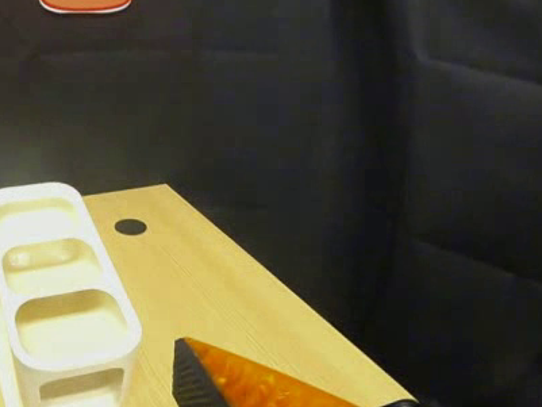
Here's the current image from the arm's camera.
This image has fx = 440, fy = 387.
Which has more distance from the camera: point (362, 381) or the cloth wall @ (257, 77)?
The cloth wall @ (257, 77)

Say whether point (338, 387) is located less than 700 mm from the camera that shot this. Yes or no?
Yes

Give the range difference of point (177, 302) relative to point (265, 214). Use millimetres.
Approximately -574 mm

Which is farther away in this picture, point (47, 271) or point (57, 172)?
Point (57, 172)

